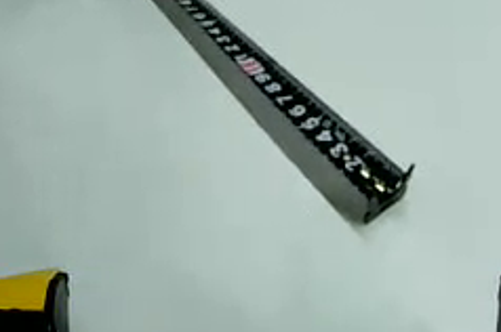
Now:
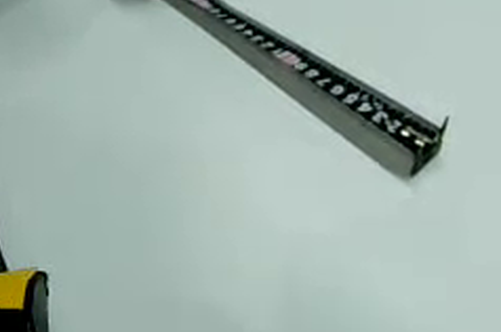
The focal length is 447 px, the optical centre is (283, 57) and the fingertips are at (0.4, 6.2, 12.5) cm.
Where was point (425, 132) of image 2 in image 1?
[387, 176]
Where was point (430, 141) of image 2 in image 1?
[390, 189]
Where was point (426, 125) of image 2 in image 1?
[389, 166]
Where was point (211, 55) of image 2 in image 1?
[176, 51]
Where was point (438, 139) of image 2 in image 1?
[401, 186]
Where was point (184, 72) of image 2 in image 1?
[140, 70]
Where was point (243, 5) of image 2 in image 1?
out of view
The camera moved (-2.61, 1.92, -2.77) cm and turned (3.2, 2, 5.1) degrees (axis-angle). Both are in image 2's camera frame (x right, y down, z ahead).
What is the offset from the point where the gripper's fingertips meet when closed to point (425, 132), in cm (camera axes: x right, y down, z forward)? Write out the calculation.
In image 1: (387, 176)
Lens distortion: small
Without the rotation = (387, 176) rotated by (-3.2, -2, -5.1) degrees = (384, 193)
Shift in y = 193 − 132 = 61 px
Pixels from centre = 193 − 57 = 136 px
Depth = (focal length × move down − pixels from centre × move ahead) / shift = (447 × 1.92 − 136 × (-2.77)) / 61 = (858.24 − (-376.72)) / 61 = 1234.96 / 61 = 20.2 cm
Right of the camera ≈ 6.8 cm
Down from the camera ≈ 3.6 cm
From the fingertips = (right, down, depth) − fingertips = (6.8, 3.6, 20.2) − (0.4, 6.2, 12.5) = (6.4, -2.6, 7.7) cm
Between the fingers? no
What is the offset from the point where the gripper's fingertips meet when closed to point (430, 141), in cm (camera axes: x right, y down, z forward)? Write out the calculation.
In image 1: (390, 189)
Lens distortion: small
Without the rotation = (390, 189) rotated by (-3.2, -2, -5.1) degrees = (388, 206)
Shift in y = 206 − 141 = 65 px
Pixels from centre = 206 − 57 = 149 px
Depth = (focal length × move down − pixels from centre × move ahead) / shift = (447 × 1.92 − 149 × (-2.77)) / 65 = (858.24 − (-412.73)) / 65 = 1270.97 / 65 = 19.6 cm
Right of the camera ≈ 6.7 cm
Down from the camera ≈ 3.9 cm
From the fingertips = (right, down, depth) − fingertips = (6.7, 3.9, 19.6) − (0.4, 6.2, 12.5) = (6.3, -2.3, 7.1) cm
Between the fingers? no
